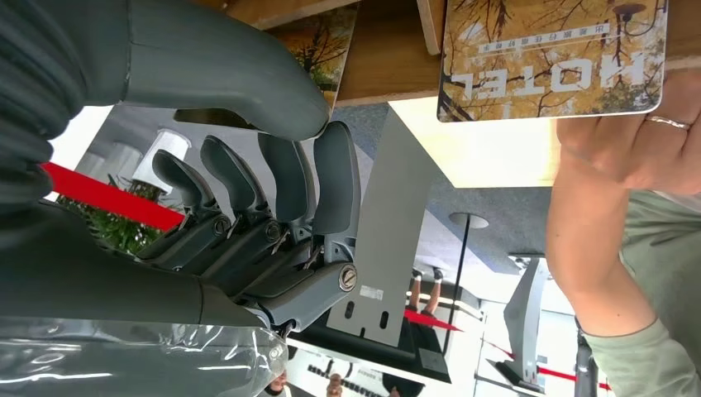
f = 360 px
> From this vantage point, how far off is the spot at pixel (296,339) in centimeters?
88.8 centimeters
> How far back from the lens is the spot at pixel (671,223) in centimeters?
58.3 centimeters
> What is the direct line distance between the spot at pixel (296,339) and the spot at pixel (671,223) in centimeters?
79.4 centimeters
